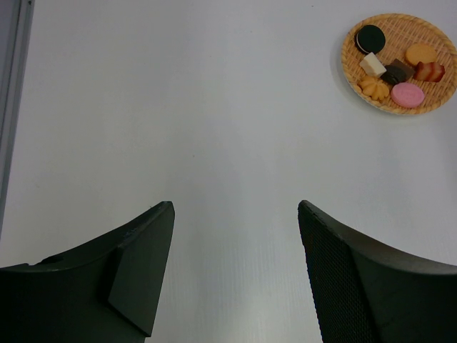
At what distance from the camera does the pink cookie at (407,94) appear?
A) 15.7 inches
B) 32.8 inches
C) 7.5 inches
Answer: A
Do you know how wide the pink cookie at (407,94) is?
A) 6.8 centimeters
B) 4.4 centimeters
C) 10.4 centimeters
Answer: B
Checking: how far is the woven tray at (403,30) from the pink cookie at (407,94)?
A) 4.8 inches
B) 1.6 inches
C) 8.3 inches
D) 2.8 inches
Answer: A
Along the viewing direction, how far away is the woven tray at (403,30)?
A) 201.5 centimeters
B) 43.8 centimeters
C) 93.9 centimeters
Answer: B
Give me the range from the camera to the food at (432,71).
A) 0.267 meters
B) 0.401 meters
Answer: B
